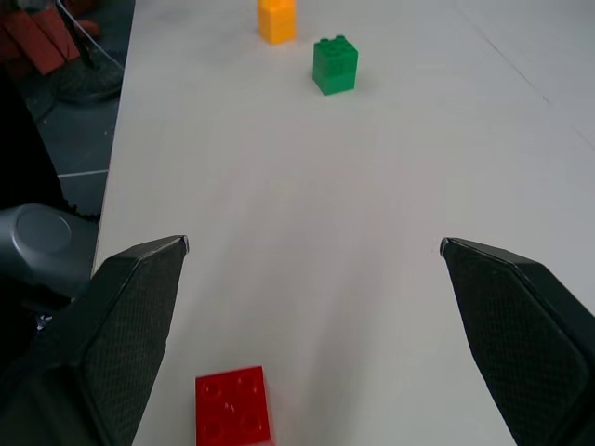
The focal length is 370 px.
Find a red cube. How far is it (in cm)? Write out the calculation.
Position in the image: (232, 406)
Edges: (196, 407), (267, 406)
Size in pixels = √((267 - 196)² + (407 - 406)²) = 71 px
Actual size ≈ 3.0 cm
Depth = focal length · actual size / size in pixels = 370 · 3.0 / 71 = 15.6 cm
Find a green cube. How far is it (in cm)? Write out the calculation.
Position in the image: (336, 56)
Edges: (333, 92), (336, 36)
Size in pixels = √((336 - 333)² + (92 - 36)²) = 56 px
Actual size ≈ 4.9 cm
Depth = focal length · actual size / size in pixels = 370 · 4.9 / 56 = 32.4 cm
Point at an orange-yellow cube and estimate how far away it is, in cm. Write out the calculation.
Position in the image: (275, 13)
Edges: (258, 21), (295, 21)
Size in pixels = 295 - 258 = 37 px
Actual size ≈ 4.0 cm
Depth = focal length · actual size / size in pixels = 370 · 4.0 / 37 = 40.0 cm
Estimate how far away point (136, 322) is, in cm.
6.9
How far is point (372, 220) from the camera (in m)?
0.255
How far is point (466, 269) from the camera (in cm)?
8.8
